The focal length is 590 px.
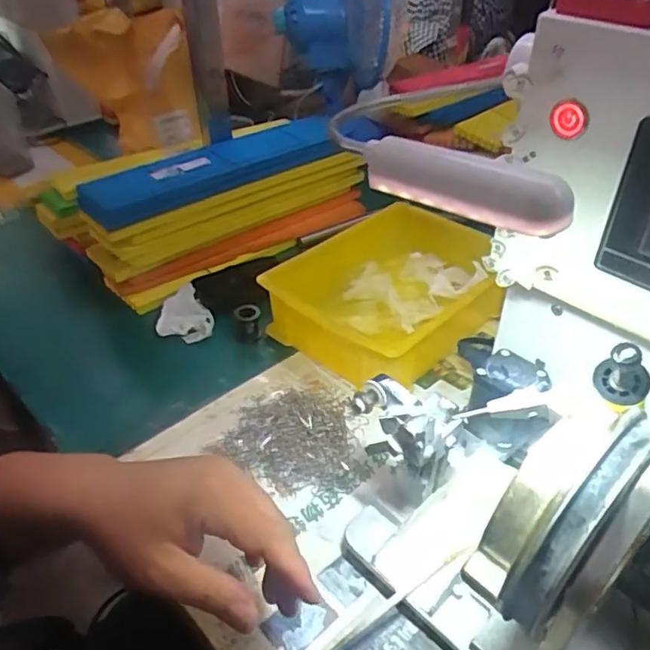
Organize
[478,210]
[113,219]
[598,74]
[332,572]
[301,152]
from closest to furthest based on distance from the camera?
[478,210]
[598,74]
[332,572]
[113,219]
[301,152]

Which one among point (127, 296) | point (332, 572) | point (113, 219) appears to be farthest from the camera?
point (127, 296)

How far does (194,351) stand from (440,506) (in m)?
0.302

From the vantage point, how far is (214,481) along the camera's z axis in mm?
327

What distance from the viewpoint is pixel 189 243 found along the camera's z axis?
2.191ft

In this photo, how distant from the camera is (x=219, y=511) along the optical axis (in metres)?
0.319

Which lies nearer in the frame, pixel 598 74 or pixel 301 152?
pixel 598 74

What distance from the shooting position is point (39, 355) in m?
0.601

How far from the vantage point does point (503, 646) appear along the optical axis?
0.341 meters

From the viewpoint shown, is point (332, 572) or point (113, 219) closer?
point (332, 572)

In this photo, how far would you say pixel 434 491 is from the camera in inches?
16.93

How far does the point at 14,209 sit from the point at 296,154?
0.406m

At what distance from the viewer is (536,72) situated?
12.38 inches

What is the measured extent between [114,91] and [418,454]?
25.46 inches

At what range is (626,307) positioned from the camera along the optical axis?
0.348 metres

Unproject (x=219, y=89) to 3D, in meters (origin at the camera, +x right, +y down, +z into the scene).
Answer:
(-0.205, -0.455, 1.145)

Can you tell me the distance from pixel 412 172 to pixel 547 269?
0.170 meters

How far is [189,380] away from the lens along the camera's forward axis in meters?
0.587

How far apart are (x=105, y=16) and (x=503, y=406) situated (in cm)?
63.8

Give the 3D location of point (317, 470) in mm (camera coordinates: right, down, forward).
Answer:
(-6, 121, 491)

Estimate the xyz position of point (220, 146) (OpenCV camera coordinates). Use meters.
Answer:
(-0.124, -0.211, 0.700)

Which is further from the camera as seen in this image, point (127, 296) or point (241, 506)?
point (127, 296)

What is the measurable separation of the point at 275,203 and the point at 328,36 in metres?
0.303
